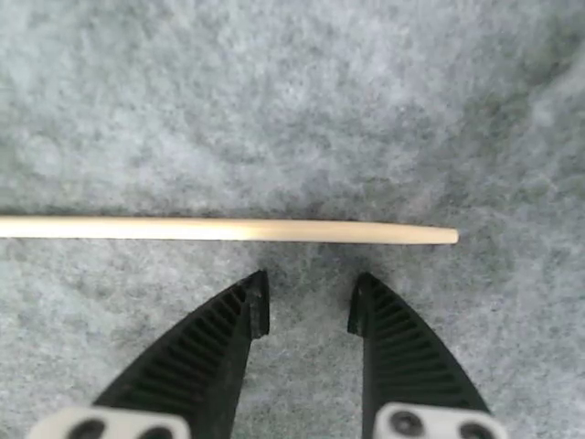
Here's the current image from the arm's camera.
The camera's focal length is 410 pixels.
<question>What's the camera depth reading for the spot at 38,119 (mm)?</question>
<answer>Maybe 103 millimeters.</answer>
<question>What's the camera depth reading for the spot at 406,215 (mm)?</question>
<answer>Maybe 113 millimeters.</answer>
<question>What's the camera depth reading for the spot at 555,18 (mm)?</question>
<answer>Maybe 96 millimeters.</answer>
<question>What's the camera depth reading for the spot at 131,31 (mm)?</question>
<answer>Maybe 96 millimeters.</answer>
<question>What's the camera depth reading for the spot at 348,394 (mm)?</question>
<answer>Maybe 134 millimeters.</answer>
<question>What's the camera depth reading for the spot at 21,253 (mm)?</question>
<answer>Maybe 118 millimeters.</answer>
